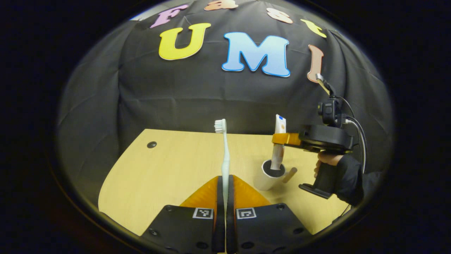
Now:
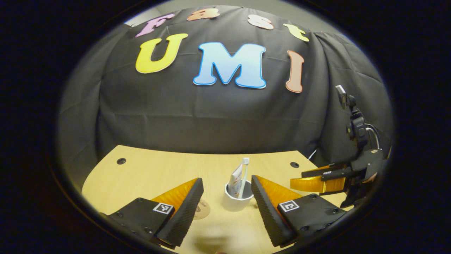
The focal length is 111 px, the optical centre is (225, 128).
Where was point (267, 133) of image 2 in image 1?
[289, 118]
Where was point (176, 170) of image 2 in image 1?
[209, 149]
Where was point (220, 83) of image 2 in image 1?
[248, 70]
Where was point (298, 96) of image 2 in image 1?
[317, 86]
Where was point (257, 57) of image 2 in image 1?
[281, 49]
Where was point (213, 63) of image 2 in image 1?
[240, 52]
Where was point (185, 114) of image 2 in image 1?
[215, 98]
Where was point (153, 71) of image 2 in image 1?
[180, 58]
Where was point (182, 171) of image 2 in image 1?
[215, 150]
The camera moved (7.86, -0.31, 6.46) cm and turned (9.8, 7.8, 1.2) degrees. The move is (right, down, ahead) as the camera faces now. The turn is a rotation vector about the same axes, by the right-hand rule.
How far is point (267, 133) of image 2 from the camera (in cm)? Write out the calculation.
In image 1: (289, 118)
Lens distortion: too large to triangulate
Depth by eye ≈ 70.8 cm
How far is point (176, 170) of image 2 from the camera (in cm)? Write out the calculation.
In image 1: (209, 149)
Lens distortion: too large to triangulate
Depth by eye ≈ 46.0 cm
